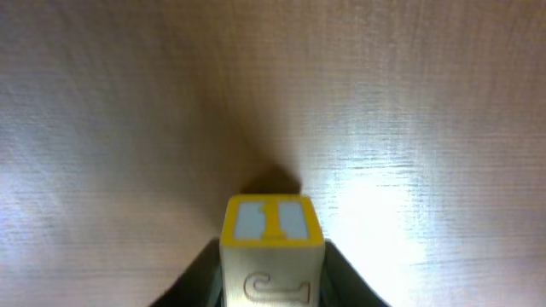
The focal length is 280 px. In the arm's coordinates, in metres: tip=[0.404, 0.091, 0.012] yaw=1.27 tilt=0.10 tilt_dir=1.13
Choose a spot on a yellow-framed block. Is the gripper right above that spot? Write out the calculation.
Yellow-framed block: pixel (273, 246)
Going straight down, the gripper lands at: (269, 254)
Error right in the image ≈ 0.000 m
Error up in the image ≈ 0.018 m
Image right, in the arm's axes = (cos(yaw), sin(yaw)) = (cos(1.27), sin(1.27)) = (0.296, 0.955)
Image up, in the arm's axes = (-sin(yaw), cos(yaw)) = (-0.955, 0.296)
Move = error right × image right + error up × image up = 0.000 × (0.296, 0.955) + 0.018 × (-0.955, 0.296) = (-0.017, 0.005) m
New position = tip + move = (0.404, 0.091) + (-0.017, 0.005) = (0.387, 0.096) m
Length of the move = √((-0.017)² + 0.005²) = 0.018 m
Lined up (within 0.02 m)? 0.018 < 0.02, so yes
